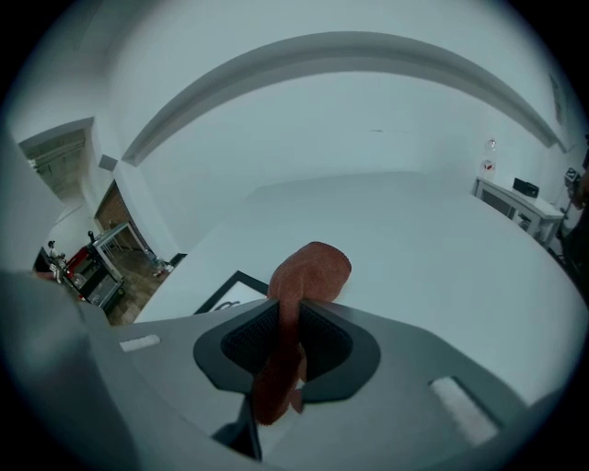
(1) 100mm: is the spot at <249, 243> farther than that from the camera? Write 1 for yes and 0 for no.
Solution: 1
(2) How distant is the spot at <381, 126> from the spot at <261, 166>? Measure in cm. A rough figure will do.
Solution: Best guess: 70cm.
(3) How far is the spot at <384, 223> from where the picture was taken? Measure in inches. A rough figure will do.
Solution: Looks like 11in.
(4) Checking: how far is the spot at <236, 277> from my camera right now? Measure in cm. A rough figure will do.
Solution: Roughly 22cm.
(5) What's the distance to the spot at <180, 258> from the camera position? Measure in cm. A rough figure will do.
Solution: Approximately 146cm.
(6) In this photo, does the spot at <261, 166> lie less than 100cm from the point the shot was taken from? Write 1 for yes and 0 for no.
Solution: 1
